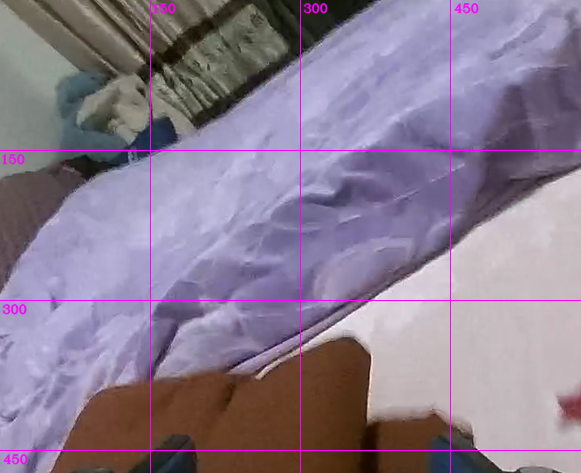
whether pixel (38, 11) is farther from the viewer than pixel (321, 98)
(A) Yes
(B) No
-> (A)
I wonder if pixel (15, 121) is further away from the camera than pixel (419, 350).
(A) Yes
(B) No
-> (A)
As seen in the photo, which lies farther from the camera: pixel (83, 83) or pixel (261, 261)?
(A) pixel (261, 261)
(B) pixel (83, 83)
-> (B)
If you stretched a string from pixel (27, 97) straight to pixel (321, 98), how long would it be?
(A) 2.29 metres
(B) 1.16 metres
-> (A)
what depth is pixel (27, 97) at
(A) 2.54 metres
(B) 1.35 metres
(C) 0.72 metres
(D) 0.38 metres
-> (A)
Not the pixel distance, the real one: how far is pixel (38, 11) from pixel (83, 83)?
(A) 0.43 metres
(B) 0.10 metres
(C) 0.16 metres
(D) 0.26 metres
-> (A)
